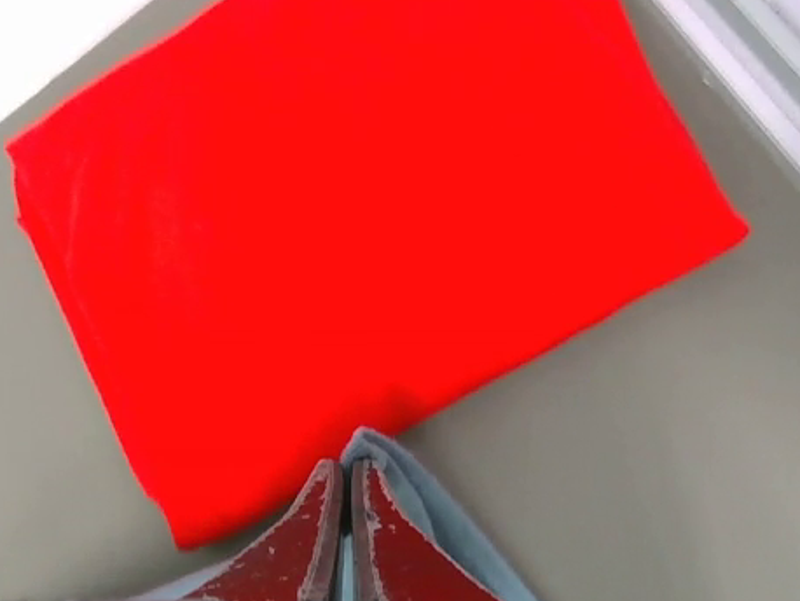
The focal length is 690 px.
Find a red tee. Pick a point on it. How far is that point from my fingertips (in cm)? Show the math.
Where the fingertips would meet: pixel (349, 478), depth ≈ 14.9 cm
Red tee: pixel (367, 224), depth ≈ 26.8 cm
Forward = object depth − fingertip depth = 26.8 − 14.9 = 11.9 cm
Right of the fingertips ≈ 0.4 cm
Down from the fingertips ≈ -8.3 cm
Total distance = √(forward² + right² + down²) = √(11.9² + 0.4² + (-8.3)²) = 14.5 cm
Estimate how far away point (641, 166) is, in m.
0.240
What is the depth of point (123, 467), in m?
0.304
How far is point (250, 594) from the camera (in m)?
0.080
